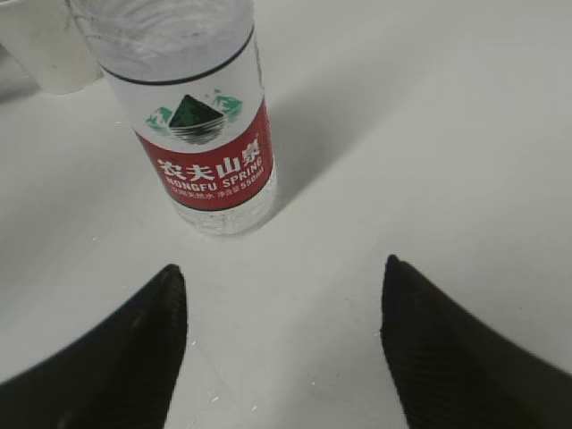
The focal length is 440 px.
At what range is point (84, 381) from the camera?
0.068m

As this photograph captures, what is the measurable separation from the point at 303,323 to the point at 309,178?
0.306 ft

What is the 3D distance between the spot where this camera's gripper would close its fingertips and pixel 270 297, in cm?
12.2

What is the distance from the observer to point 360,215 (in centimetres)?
26.3

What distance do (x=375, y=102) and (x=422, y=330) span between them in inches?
9.51

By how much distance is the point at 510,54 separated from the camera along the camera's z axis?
0.327m

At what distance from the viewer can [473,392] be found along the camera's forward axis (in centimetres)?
7.0

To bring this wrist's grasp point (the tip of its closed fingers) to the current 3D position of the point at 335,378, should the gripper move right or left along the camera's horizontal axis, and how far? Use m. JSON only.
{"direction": "right", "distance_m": 0.024}

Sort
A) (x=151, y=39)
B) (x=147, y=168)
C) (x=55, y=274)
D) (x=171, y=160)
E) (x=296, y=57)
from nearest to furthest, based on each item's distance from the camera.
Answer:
(x=151, y=39)
(x=171, y=160)
(x=55, y=274)
(x=147, y=168)
(x=296, y=57)

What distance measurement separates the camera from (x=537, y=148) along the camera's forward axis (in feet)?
0.920

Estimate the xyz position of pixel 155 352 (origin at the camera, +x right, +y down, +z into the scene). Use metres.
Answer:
(-0.028, 0.033, 0.095)

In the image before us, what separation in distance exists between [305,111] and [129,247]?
14.8 cm

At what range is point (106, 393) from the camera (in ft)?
0.227

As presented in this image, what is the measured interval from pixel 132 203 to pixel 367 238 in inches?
5.82

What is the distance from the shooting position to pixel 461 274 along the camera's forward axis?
23.9 centimetres

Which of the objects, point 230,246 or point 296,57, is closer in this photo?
point 230,246

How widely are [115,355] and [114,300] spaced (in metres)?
0.183

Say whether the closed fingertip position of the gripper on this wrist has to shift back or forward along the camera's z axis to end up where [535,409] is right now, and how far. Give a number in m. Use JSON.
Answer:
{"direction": "back", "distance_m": 0.062}

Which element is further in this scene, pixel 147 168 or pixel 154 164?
pixel 147 168

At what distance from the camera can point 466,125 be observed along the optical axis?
0.294m

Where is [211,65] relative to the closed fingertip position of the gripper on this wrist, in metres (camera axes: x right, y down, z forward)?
(-0.026, -0.073, 0.037)

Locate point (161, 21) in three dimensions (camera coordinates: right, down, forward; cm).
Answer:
(-4.1, -5.8, 14.5)

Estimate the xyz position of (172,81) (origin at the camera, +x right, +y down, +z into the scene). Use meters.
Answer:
(-0.041, -0.041, 0.156)

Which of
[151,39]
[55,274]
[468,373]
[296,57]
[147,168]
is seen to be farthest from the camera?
[296,57]

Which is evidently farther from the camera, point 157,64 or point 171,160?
point 171,160

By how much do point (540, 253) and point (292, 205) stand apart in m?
0.141

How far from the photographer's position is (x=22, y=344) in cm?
23.4
